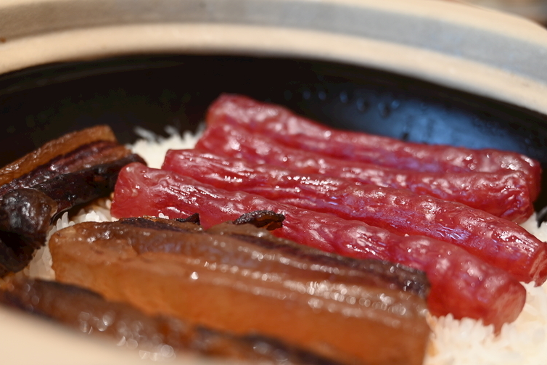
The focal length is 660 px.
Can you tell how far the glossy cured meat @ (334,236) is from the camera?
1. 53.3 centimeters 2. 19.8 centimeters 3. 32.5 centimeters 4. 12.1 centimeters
2. 19.8 centimeters
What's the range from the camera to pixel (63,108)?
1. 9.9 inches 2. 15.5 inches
1. 9.9 inches
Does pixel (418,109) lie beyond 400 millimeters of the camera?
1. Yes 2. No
2. No
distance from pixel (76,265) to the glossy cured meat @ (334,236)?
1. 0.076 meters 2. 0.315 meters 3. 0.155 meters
1. 0.076 meters
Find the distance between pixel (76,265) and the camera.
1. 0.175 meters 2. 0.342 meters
1. 0.175 meters
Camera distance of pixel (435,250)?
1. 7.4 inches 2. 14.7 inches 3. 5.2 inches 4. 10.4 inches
1. 7.4 inches
